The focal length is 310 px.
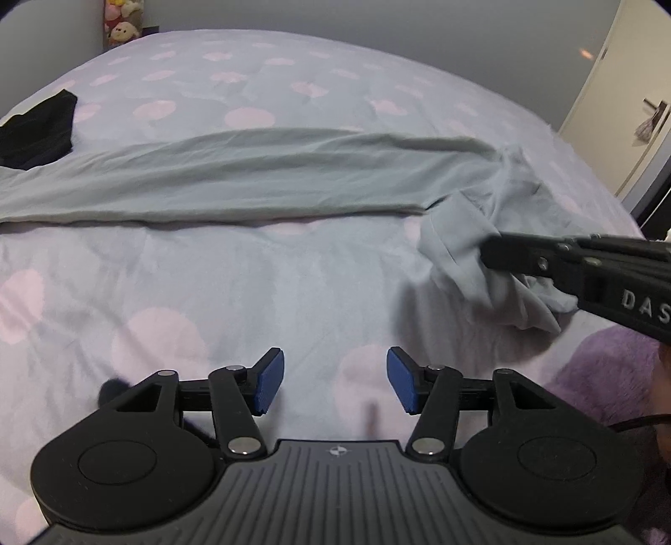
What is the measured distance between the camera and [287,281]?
227mm

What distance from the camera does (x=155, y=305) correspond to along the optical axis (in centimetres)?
18.7

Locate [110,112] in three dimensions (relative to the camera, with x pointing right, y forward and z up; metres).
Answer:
(-0.345, 0.326, 0.252)

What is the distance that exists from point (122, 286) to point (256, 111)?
31.1 centimetres

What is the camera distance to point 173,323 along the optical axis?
183mm

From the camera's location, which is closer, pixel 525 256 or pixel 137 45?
pixel 525 256

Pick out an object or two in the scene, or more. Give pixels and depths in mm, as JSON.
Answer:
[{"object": "long pale grey-green jersey garment", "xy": [235, 176], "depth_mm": 281}, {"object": "bed", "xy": [260, 289], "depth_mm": 217}]

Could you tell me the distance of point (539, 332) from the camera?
0.830 ft

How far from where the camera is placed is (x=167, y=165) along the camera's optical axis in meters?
0.274

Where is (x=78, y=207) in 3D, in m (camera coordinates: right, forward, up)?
(-0.249, 0.216, 0.068)

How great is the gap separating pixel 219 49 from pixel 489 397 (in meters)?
0.858

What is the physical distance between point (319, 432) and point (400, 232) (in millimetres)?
195

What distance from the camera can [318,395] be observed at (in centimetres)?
18.2

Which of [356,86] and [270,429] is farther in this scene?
[356,86]

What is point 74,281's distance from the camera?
0.174 metres

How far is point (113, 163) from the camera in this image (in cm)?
25.8

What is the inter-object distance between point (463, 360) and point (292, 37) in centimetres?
108.5

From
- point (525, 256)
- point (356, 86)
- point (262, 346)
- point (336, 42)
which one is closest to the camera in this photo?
point (525, 256)
